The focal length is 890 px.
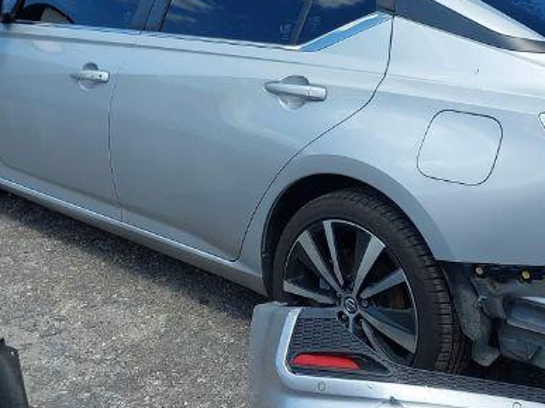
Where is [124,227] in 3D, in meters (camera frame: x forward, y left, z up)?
(3.75, 0.61, -0.09)

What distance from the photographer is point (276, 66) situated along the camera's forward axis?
3.08m

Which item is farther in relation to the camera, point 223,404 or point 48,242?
point 48,242

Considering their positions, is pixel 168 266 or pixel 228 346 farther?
pixel 168 266

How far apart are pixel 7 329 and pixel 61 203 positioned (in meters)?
0.68

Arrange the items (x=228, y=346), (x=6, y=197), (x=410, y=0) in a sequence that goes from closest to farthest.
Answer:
(x=410, y=0), (x=228, y=346), (x=6, y=197)

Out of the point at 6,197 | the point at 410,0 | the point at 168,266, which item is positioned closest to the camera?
the point at 410,0

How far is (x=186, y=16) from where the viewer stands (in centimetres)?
348

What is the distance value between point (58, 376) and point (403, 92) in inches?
63.5

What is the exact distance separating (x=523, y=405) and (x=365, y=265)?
882 millimetres

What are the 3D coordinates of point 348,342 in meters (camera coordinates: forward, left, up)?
(2.34, -0.20, -0.36)

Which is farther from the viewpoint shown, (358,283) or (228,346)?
(228,346)

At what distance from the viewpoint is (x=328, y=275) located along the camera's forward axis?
2998 millimetres

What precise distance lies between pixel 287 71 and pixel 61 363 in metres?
1.37

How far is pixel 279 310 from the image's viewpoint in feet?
8.20

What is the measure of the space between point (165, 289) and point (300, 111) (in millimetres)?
1340

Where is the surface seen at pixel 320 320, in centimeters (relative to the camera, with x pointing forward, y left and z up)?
(246, -13, -31)

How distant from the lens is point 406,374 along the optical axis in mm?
2211

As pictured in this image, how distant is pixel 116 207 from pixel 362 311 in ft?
4.26

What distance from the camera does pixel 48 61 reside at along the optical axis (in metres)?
3.91

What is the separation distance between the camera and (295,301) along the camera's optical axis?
3149 mm

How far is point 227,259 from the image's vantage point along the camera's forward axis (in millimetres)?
3375

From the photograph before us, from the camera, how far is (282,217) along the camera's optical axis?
317cm
